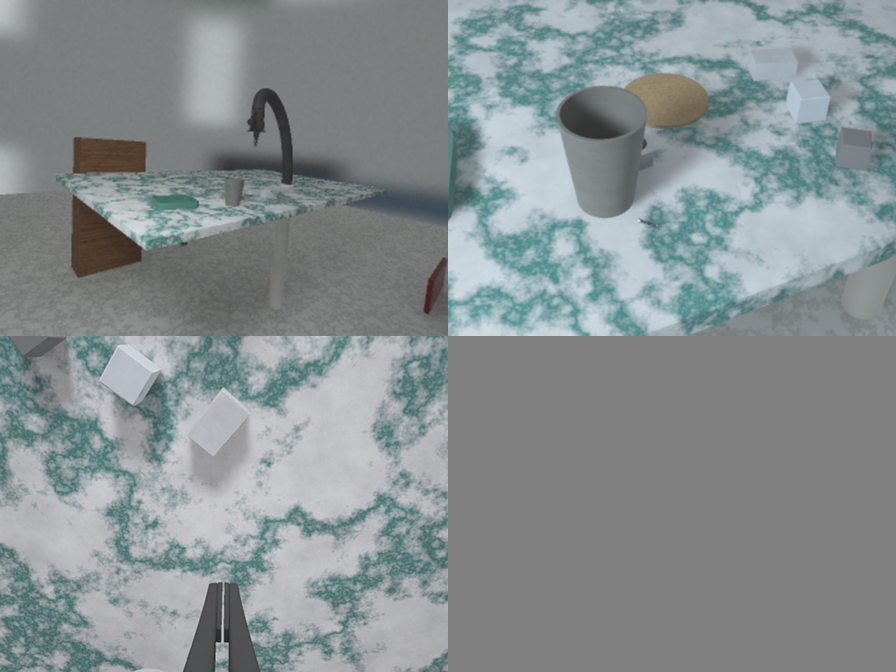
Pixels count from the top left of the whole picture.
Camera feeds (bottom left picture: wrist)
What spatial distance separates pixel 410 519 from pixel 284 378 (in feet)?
0.693

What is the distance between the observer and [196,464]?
0.356 meters

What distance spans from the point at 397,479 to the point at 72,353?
13.51 inches

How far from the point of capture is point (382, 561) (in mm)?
404

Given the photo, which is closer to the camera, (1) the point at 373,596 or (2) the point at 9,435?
(2) the point at 9,435

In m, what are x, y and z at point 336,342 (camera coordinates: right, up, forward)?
(0.100, 0.144, 0.304)

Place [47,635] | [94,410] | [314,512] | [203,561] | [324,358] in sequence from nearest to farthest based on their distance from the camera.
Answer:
[324,358], [94,410], [314,512], [203,561], [47,635]

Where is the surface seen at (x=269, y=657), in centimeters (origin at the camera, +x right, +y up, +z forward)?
(6.4, -21.3, 47.6)

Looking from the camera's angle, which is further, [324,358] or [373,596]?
[373,596]

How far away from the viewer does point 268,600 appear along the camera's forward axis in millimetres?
433

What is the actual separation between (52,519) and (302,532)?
0.284m

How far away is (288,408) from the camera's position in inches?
12.99

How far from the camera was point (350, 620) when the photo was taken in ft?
1.459

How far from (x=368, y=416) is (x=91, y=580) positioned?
1.203 feet

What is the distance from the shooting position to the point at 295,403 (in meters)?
0.328

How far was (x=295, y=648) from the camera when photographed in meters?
0.468

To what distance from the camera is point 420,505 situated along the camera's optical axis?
14.63 inches
